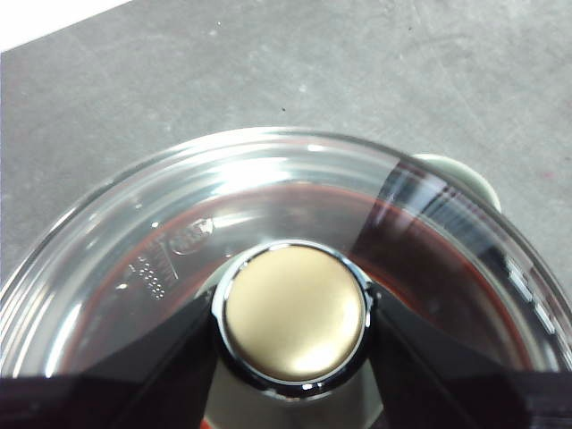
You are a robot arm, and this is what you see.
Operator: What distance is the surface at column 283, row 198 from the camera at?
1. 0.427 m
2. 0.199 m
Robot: 2. 0.199 m
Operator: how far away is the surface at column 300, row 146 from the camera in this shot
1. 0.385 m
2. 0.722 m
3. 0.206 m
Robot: 3. 0.206 m
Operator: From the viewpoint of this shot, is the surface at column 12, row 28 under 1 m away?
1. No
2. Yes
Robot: 2. Yes
